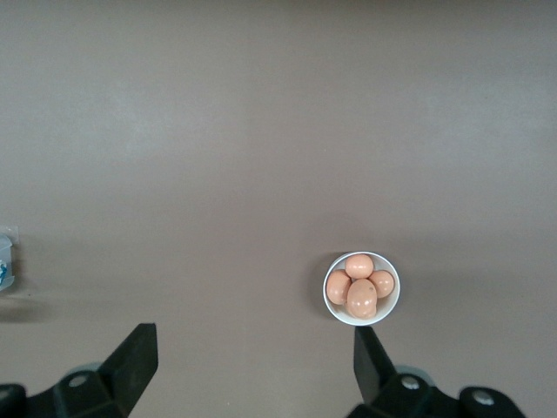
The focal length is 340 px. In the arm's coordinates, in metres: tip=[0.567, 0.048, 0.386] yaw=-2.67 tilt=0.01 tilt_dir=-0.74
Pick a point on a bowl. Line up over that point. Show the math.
Bowl: at (361, 288)
Where the gripper would land: (272, 222)
Error right in the picture ≈ 0.130 m
Error up in the picture ≈ -0.091 m
Picture right, in the arm's axes = (cos(yaw), sin(yaw)) = (cos(-2.67), sin(-2.67)) = (-0.891, -0.454)
Picture up, in the arm's axes = (-sin(yaw), cos(yaw)) = (0.454, -0.891)
Move = error right · picture right + error up · picture up = 0.130 · (-0.891, -0.454) + (-0.091) · (0.454, -0.891) = (-0.157, 0.022) m
New position = tip + move = (0.567, 0.048) + (-0.157, 0.022) = (0.410, 0.070) m
Distance to move = √((-0.157)² + 0.022²) = 0.159 m
Lined up before moving (within 0.02 m)? 0.159 ≥ 0.02, so no
